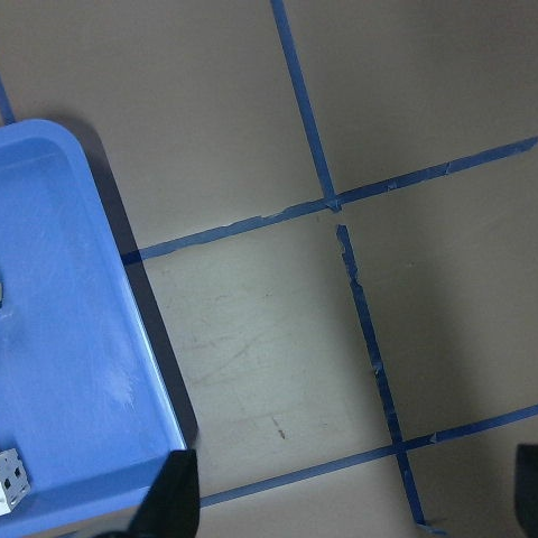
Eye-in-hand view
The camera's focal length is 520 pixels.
the blue tray located at (61, 380) lateral side relative to the gripper: left
end effector approach distance the blue tray located at (61, 380) (cm): 30.0
